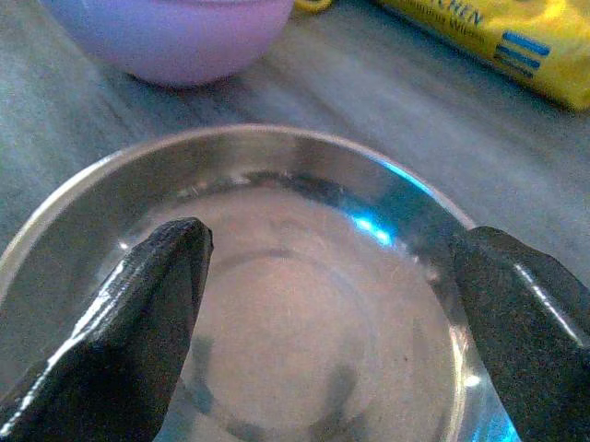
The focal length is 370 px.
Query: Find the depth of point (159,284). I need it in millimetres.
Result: 67mm
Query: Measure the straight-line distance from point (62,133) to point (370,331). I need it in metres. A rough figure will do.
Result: 0.16m
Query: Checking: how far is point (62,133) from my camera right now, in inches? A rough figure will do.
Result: 7in
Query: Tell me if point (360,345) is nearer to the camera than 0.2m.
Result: yep
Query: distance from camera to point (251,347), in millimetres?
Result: 127mm
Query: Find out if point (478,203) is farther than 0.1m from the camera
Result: yep
